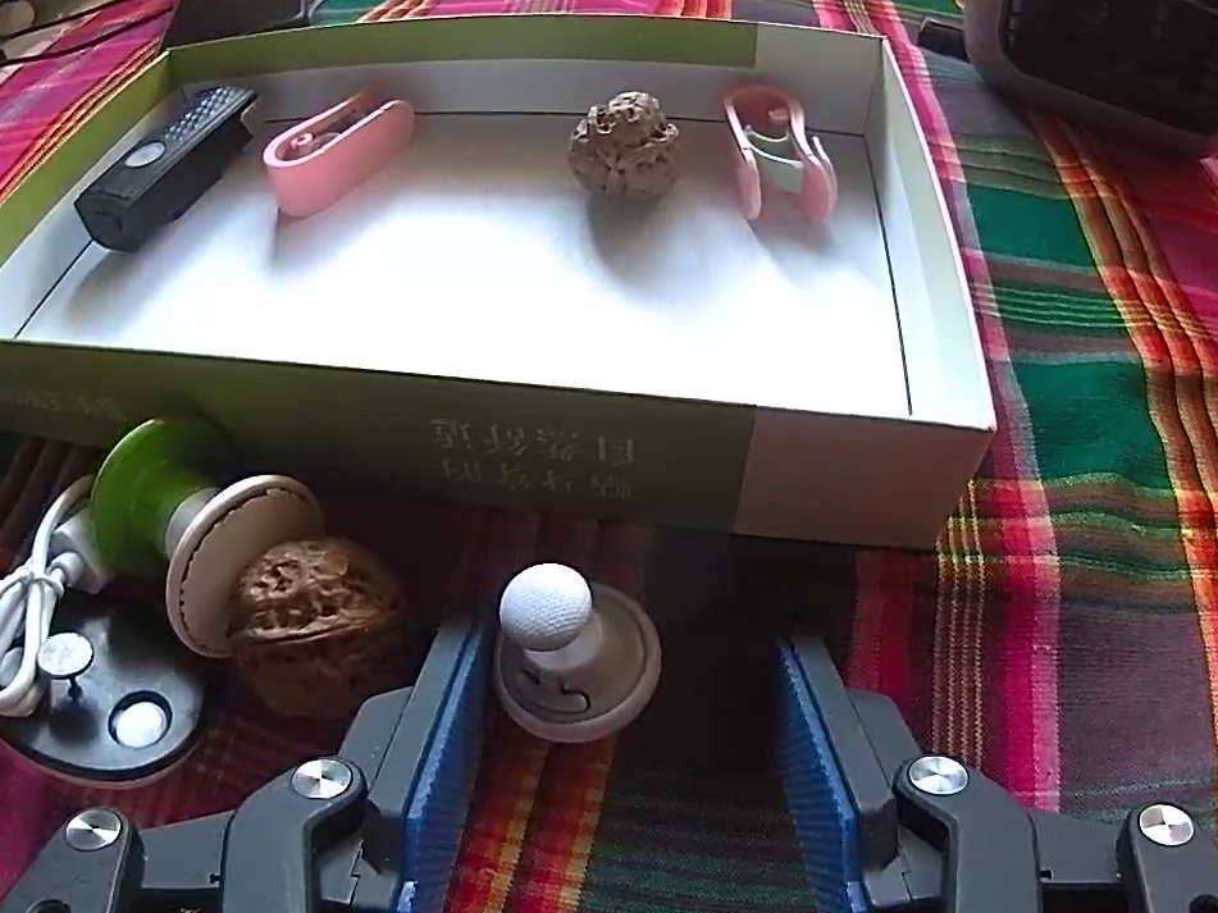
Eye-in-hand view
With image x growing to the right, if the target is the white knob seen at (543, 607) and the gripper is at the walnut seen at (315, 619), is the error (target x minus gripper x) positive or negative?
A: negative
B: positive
B
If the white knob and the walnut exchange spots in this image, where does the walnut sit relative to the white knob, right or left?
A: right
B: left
A
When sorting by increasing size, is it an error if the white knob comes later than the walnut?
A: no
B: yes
B
